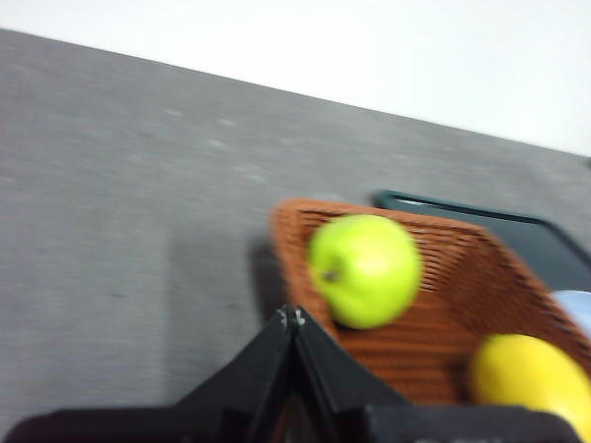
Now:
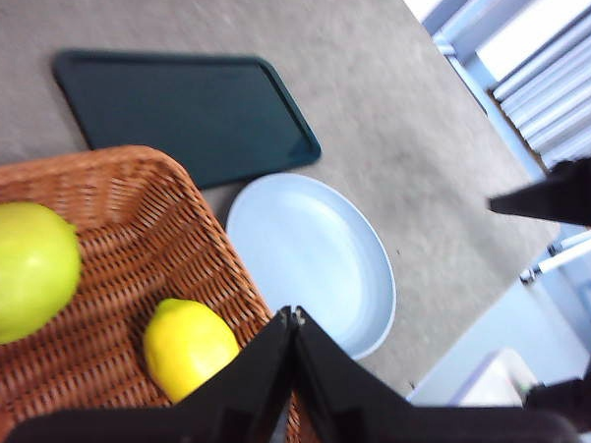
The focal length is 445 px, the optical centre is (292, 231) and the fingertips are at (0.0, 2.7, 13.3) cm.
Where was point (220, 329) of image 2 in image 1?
[571, 366]
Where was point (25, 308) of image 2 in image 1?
[382, 281]
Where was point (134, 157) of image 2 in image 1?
[456, 224]
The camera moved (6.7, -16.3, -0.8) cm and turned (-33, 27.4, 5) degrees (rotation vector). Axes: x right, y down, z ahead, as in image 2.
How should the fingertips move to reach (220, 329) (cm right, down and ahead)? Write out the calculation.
Match in image 1: (571, 366)
Lens distortion: small
With the camera's turn undone = (571, 366) rotated by (33, -27.4, -5) degrees = (324, 84)
Parallax in y = 84 − 329 = -245 px
Pixels from centre = 84 − 231 = -147 px
Depth = (focal length × move down − pixels from centre × move ahead) ÷ parallax = (445 × (-16.3) − (-147) × (-0.8)) ÷ (-245) = (-7253.5 − 117.6) ÷ (-245) = -7371.1 ÷ (-245) = 30.1 cm
Right of the camera = (x − centre x) × depth ÷ focal length = (220 − 292) × 30.1 ÷ 445 = -4.9 cm
Down from the camera = (y − centre y) × depth ÷ focal length = (329 − 231) × 30.1 ÷ 445 = 6.6 cm
From the fingertips = (right, down, depth) − fingertips = (-4.9, 6.6, 30.1) − (0.0, 2.7, 13.3) = (-4.9, 3.9, 16.8) cm
Between the fingers? no
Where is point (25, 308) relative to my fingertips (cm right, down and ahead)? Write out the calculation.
Match in image 1: (382, 281)
Lens distortion: small
With the camera's turn undone = (382, 281) rotated by (33, -27.4, -5) degrees = (148, 2)
Parallax in y = 2 − 308 = -306 px
Pixels from centre = 2 − 231 = -229 px
Depth = (focal length × move down − pixels from centre × move ahead) ÷ parallax = (445 × (-16.3) − (-229) × (-0.8)) ÷ (-306) = (-7253.5 − 183.2) ÷ (-306) = -7436.7 ÷ (-306) = 24.3 cm
Right of the camera = (x − centre x) × depth ÷ focal length = (25 − 292) × 24.3 ÷ 445 = -14.6 cm
Down from the camera = (y − centre y) × depth ÷ focal length = (308 − 231) × 24.3 ÷ 445 = 4.2 cm
From the fingertips = (right, down, depth) − fingertips = (-14.6, 4.2, 24.3) − (0.0, 2.7, 13.3) = (-14.6, 1.5, 11.0) cm
Between the fingers? no
